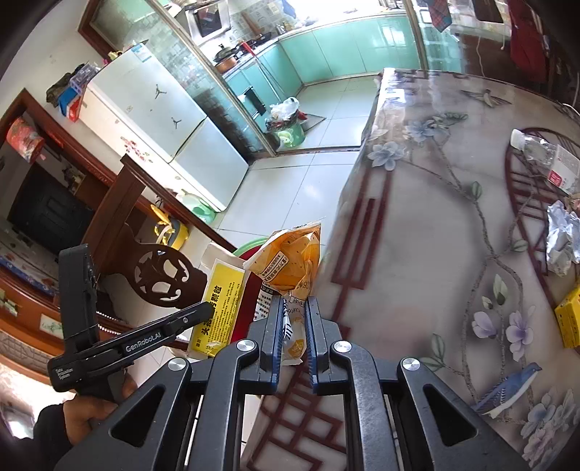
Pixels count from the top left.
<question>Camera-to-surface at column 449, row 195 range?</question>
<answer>22.8 centimetres</answer>
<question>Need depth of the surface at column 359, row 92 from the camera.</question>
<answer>173.6 centimetres</answer>
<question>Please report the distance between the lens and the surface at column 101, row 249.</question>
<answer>38.6 centimetres</answer>
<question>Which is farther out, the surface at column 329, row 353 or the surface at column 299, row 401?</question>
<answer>the surface at column 299, row 401</answer>
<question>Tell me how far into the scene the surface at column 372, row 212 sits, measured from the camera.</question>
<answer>27.0 centimetres</answer>
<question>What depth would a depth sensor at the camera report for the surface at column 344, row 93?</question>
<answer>183.4 centimetres</answer>
